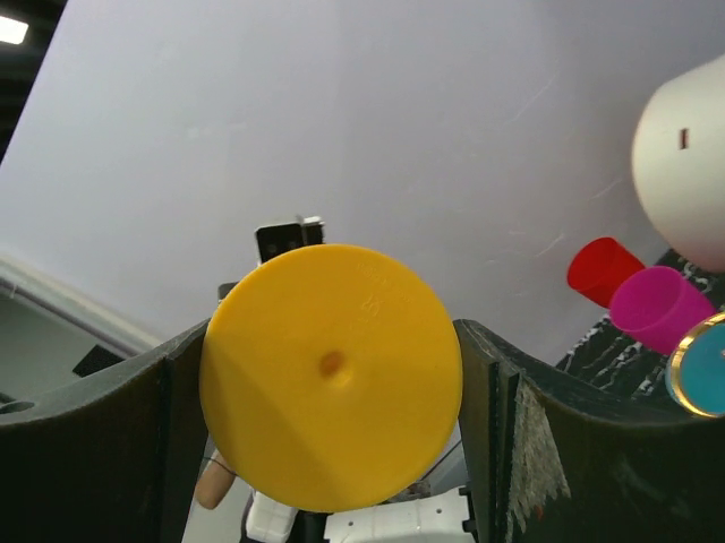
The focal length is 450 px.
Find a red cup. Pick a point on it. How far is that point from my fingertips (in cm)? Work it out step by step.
Where the fingertips would meet: pixel (339, 326), depth: about 14.9 cm
Red cup: pixel (603, 265), depth: about 59.7 cm
Forward = object depth - fingertip depth = 59.7 - 14.9 = 44.8 cm
Right of the fingertips: about 33.2 cm
Down from the fingertips: about -3.1 cm
Straight-line distance = sqrt(forward^2 + right^2 + down^2) = sqrt(44.8^2 + 33.2^2 + (-3.1)^2) = 55.8 cm
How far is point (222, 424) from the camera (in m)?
0.12
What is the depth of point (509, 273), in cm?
75.6
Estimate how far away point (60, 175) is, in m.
0.70
